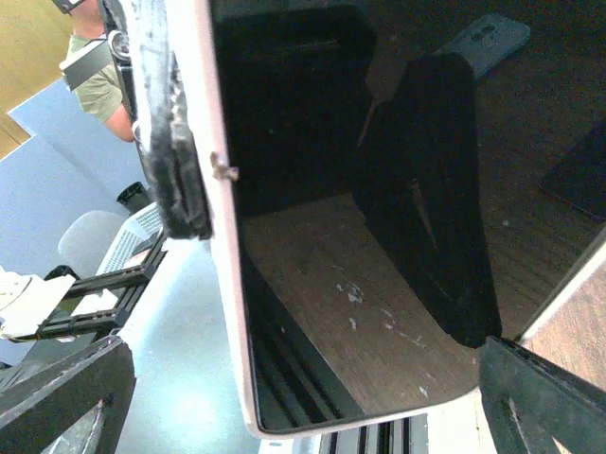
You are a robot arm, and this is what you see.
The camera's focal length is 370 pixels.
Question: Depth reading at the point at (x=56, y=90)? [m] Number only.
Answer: 3.07

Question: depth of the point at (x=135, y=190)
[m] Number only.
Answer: 3.34

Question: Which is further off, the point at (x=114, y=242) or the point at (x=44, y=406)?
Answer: point at (x=114, y=242)

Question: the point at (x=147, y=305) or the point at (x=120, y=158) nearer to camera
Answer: point at (x=147, y=305)

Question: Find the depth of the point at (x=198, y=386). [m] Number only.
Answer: 0.49

